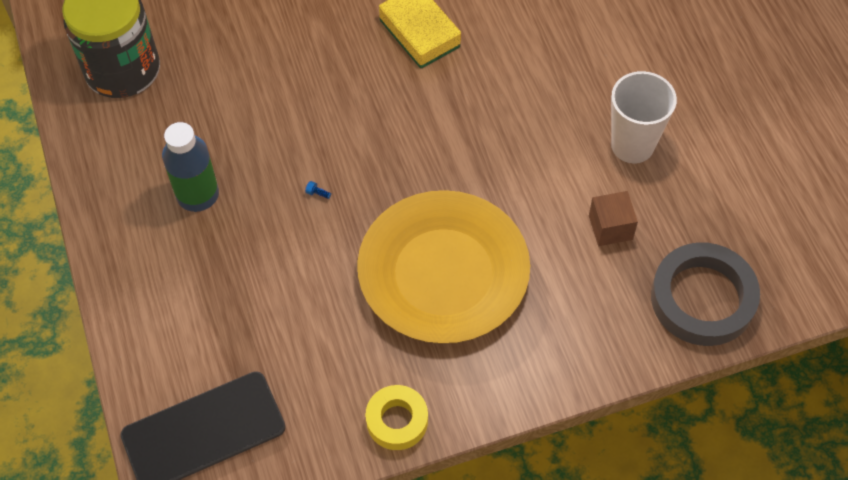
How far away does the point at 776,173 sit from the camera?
4.727ft

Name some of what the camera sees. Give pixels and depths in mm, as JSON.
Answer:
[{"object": "cup", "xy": [642, 106], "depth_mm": 1436}]

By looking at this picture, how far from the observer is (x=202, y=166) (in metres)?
1.36

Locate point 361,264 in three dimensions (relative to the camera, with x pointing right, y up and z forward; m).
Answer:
(-0.066, -0.026, 1.367)

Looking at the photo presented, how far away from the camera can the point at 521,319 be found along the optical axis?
1.36 m

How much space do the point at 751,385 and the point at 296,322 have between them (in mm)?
968

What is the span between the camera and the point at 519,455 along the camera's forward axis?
78.76 inches

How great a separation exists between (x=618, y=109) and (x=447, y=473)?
0.81 m

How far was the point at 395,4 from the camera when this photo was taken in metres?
1.53

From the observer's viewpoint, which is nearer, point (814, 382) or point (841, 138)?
point (841, 138)

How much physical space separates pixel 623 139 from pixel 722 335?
0.796 ft

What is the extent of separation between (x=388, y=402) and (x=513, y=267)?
0.663ft

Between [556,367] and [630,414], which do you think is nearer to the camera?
[556,367]

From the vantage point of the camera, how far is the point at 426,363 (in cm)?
133.2

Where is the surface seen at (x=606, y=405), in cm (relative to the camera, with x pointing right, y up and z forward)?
(18.5, -16.8, 130.9)

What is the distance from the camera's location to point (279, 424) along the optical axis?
4.240 feet

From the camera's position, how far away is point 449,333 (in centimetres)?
133.1

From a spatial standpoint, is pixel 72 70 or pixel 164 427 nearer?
pixel 164 427
